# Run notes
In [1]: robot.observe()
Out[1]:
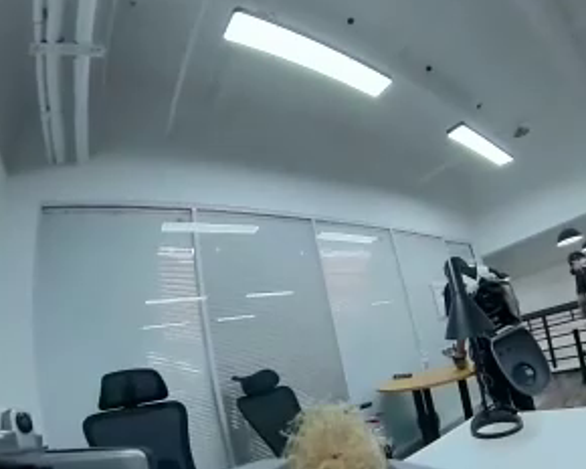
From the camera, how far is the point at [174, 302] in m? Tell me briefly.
Maybe 2.16m.
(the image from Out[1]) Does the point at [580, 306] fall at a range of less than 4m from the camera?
Yes.
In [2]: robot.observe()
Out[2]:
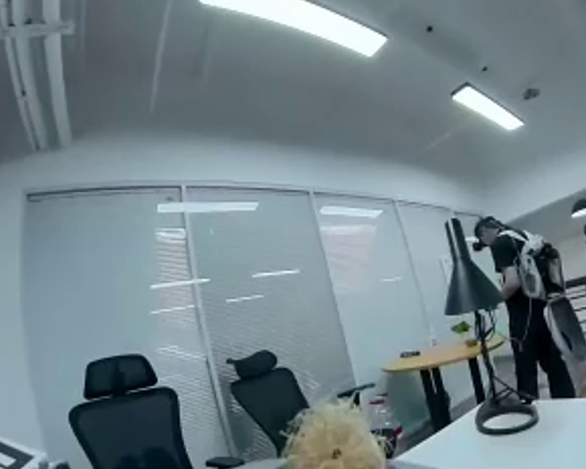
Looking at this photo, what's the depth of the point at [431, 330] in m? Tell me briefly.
It's about 2.86m away.
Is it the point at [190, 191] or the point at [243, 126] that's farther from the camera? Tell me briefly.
The point at [243, 126], I'd say.
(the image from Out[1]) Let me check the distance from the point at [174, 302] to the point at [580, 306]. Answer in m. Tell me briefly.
approx 3.90m
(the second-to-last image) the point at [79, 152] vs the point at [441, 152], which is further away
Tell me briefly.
The point at [441, 152], I'd say.
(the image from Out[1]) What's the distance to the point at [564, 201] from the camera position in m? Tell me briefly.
Depth: 3.36m.
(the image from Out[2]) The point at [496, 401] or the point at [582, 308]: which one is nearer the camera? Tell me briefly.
The point at [496, 401] is in front.
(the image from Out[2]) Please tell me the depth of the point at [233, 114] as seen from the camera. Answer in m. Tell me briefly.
2.89m or so.
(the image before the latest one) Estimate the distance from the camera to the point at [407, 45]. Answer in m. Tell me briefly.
2.86m.
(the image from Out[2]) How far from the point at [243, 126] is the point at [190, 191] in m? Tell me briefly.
I'd say 0.85m.
